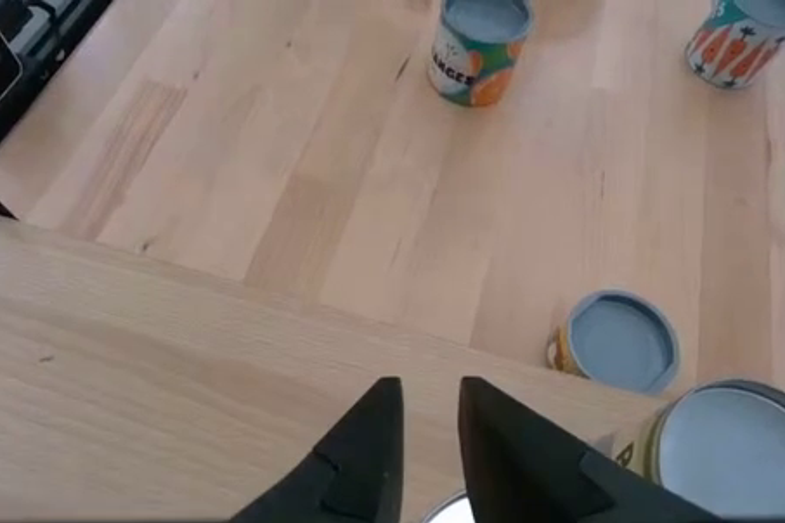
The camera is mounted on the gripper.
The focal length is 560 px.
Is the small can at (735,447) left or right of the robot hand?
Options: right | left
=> right
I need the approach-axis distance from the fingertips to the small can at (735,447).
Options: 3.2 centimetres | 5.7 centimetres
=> 5.7 centimetres
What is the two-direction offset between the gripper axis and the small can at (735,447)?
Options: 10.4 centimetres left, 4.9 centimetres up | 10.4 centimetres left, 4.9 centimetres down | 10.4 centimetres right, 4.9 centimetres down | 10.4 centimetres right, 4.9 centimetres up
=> 10.4 centimetres right, 4.9 centimetres down
